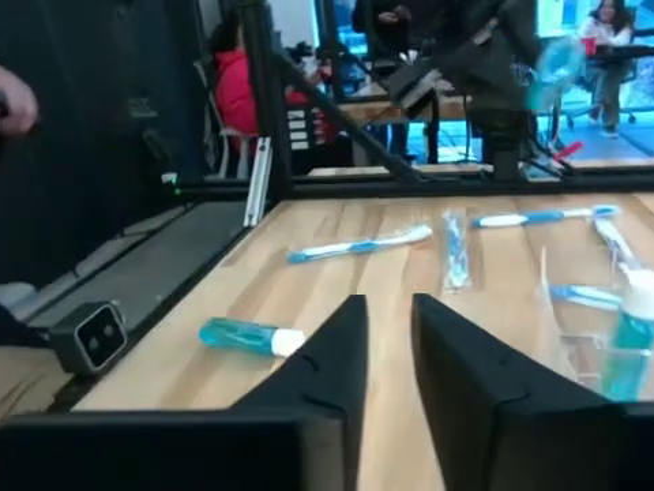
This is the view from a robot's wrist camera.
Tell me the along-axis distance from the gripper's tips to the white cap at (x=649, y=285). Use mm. 111 mm or so.
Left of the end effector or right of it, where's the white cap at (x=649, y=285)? I'd say right.
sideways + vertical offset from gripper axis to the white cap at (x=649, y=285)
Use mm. You'd move 142 mm to the right and 46 mm down.
